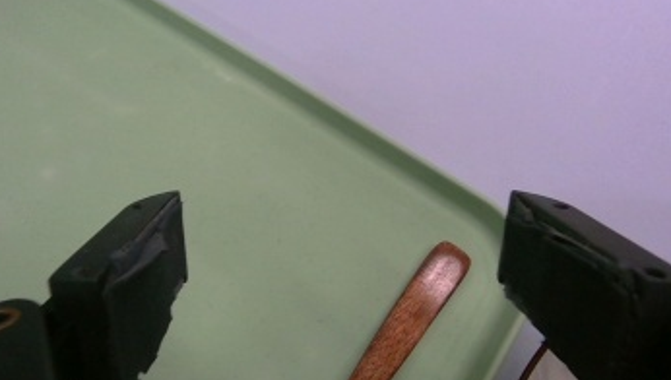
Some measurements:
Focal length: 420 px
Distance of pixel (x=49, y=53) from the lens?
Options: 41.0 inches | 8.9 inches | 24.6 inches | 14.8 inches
8.9 inches
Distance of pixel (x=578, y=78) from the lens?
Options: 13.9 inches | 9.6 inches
9.6 inches
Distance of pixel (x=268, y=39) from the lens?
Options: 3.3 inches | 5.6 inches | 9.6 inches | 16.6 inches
9.6 inches
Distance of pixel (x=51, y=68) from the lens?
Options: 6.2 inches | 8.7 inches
8.7 inches
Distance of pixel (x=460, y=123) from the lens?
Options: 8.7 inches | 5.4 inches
8.7 inches
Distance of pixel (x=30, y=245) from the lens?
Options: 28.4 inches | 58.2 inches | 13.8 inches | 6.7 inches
6.7 inches
